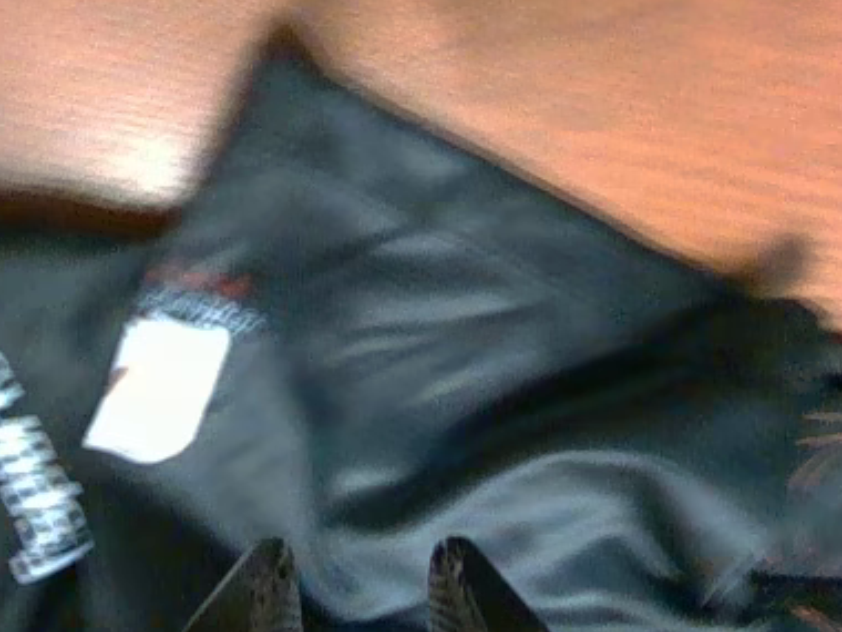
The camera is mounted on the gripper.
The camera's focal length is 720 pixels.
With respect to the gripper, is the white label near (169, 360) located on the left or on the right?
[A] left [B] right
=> A
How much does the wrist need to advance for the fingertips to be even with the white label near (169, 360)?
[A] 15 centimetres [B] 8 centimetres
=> B
